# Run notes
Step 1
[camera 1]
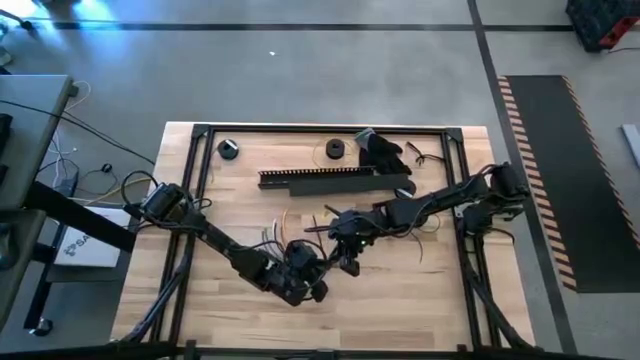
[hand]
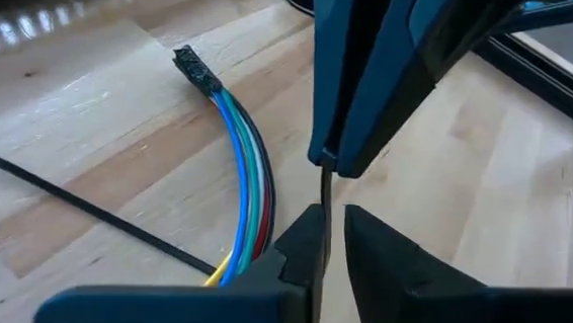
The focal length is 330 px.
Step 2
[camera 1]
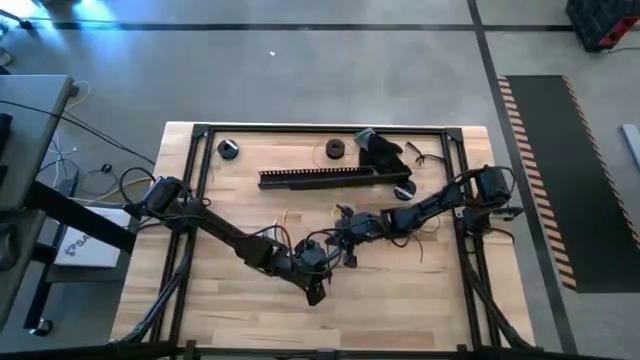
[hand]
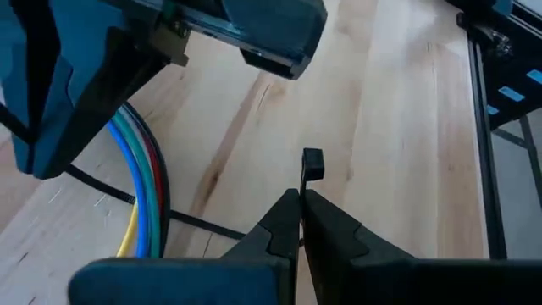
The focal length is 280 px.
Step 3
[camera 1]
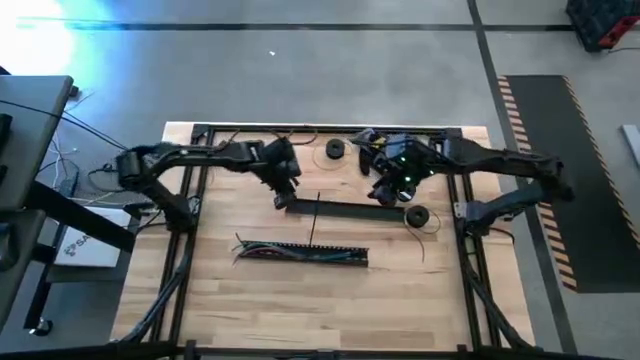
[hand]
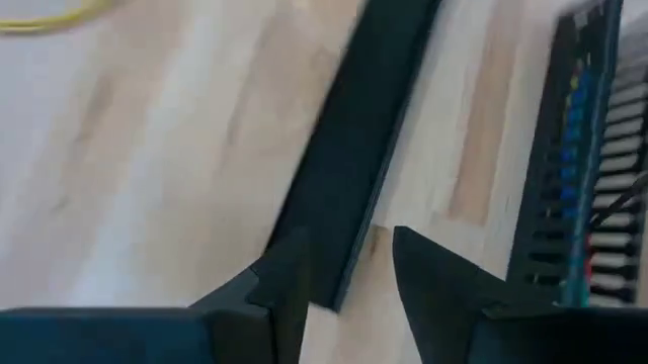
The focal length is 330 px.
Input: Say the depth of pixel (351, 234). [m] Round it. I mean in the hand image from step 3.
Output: ~0.18 m.
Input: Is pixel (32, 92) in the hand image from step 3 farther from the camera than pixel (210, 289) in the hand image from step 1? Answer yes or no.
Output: Yes.
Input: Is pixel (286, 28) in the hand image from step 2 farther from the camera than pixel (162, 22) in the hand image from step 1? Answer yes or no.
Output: No.
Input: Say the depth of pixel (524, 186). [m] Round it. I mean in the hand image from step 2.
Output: ~1.36 m.
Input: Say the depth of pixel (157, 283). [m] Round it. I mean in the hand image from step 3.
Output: ~0.15 m.
